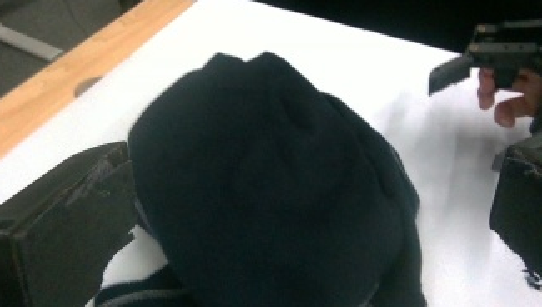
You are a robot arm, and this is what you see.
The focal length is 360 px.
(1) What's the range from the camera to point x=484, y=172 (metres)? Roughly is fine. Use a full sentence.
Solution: Point x=484, y=172 is at a depth of 0.35 metres.
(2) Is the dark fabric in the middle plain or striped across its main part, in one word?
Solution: Plain
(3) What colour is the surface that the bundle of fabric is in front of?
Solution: White
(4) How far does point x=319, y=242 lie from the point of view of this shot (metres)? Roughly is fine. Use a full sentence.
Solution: Point x=319, y=242 sits 0.23 metres from the camera.
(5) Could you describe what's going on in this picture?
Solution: A dark piece of bunched-up fabric fills the middle of the view, with a white tabletop behind it. Worn black gripper jaws show at the left and right edges. At the upper right, a hand is next to another dark device, and a strip of wood-coloured surface and grey floor show at the upper left.
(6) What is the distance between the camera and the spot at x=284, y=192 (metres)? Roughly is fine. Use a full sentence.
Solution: The spot at x=284, y=192 is at a depth of 0.24 metres.
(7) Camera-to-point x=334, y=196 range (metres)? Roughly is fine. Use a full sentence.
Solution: The distance from the camera to point x=334, y=196 comes out to 0.24 metres.
